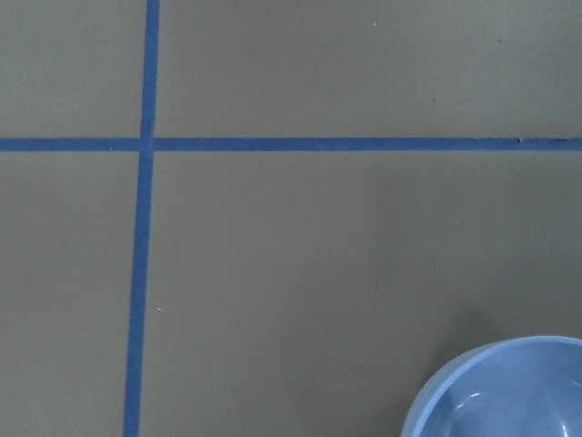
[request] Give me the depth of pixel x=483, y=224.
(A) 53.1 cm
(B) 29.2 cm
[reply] (B) 29.2 cm
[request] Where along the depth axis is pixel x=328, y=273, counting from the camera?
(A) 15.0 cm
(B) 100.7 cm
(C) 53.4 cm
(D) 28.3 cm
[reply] (D) 28.3 cm
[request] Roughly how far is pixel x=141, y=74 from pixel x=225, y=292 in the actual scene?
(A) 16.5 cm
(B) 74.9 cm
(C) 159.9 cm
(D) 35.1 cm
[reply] (A) 16.5 cm
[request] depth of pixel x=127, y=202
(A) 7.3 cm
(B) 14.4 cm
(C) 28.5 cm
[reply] (C) 28.5 cm
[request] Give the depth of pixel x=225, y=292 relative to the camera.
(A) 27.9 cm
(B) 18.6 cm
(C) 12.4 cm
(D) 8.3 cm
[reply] (A) 27.9 cm
